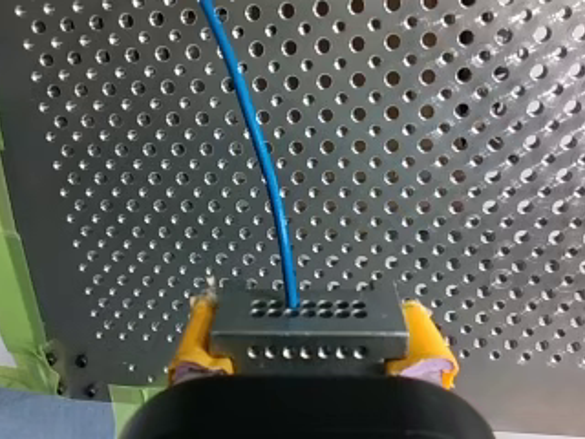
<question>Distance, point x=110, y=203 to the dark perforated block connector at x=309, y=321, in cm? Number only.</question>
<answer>31.6</answer>
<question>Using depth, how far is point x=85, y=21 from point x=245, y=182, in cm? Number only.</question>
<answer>13.9</answer>
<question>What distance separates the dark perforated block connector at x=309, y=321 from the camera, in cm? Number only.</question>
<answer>11.2</answer>
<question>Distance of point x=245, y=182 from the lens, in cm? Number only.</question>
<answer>36.7</answer>
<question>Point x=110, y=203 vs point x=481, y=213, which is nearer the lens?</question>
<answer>point x=481, y=213</answer>
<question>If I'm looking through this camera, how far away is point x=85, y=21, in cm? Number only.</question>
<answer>34.7</answer>
